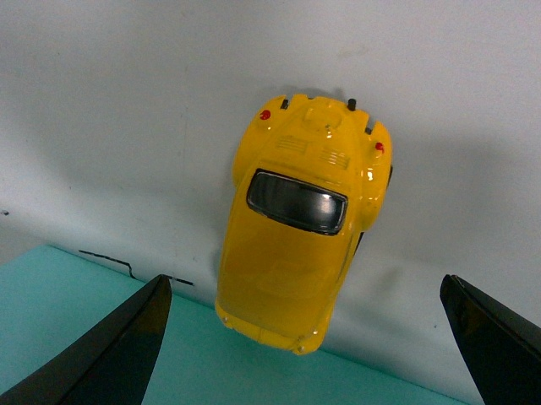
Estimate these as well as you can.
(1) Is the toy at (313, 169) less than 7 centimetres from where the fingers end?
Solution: Yes.
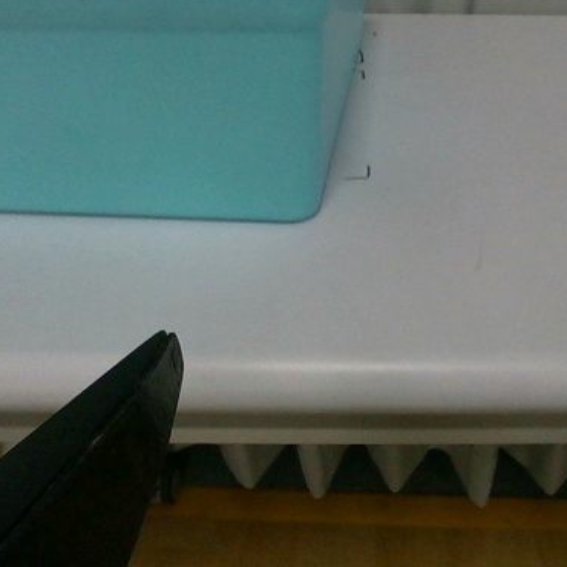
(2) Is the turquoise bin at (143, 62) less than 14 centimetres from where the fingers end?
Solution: No.
